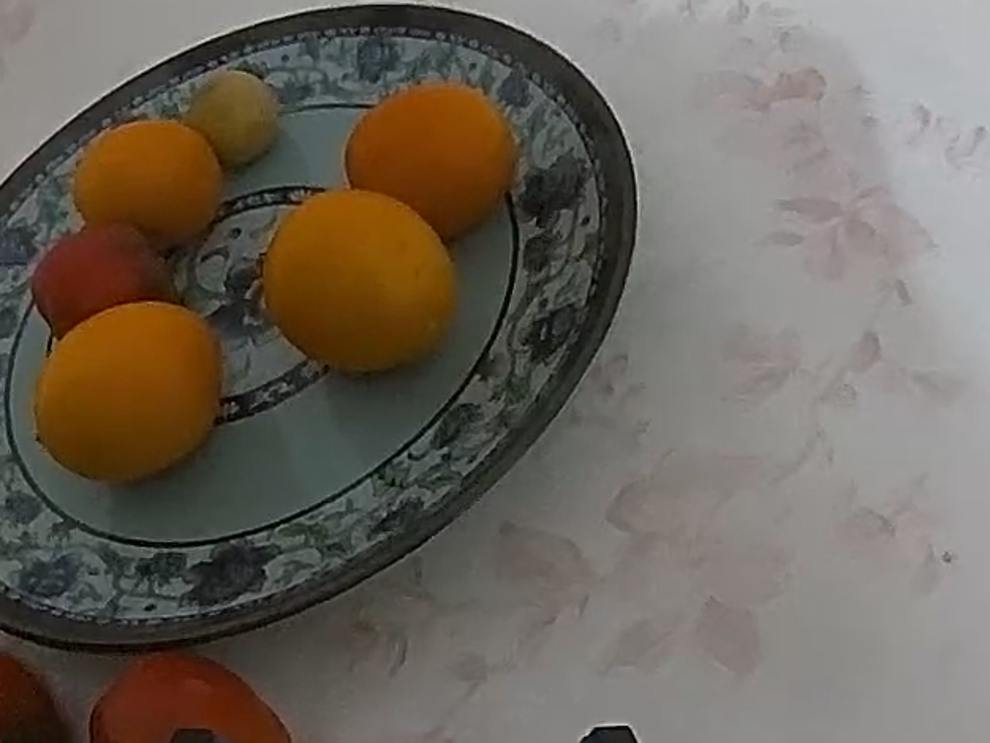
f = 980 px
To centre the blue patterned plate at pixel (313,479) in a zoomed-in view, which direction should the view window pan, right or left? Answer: Left
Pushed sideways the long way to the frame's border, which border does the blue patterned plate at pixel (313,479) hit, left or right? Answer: Right
